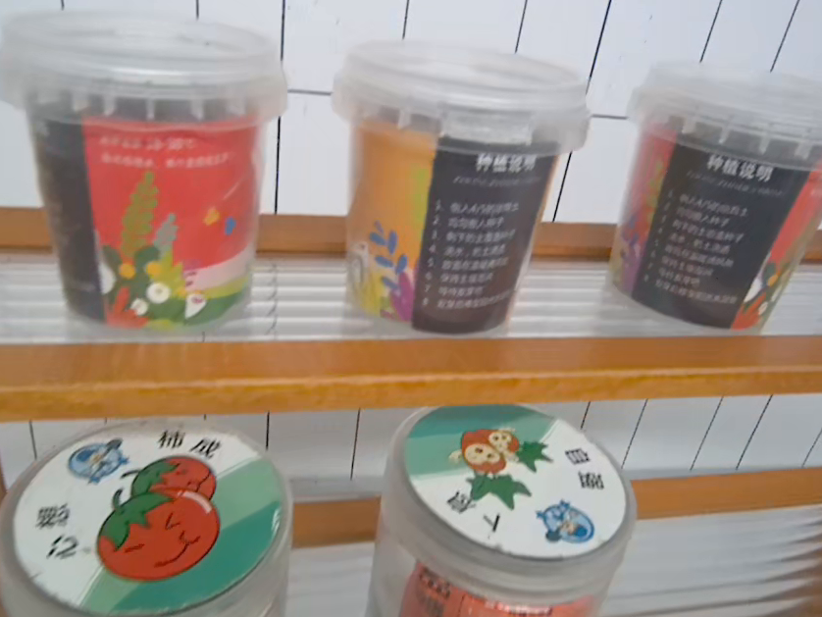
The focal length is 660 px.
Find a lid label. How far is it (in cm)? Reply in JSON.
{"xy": [144, 524], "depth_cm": 18.6}
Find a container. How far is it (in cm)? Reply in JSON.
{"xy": [150, 99], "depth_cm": 13.9}
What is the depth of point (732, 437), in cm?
66.8
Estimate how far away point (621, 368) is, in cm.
17.6
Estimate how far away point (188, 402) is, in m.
0.152
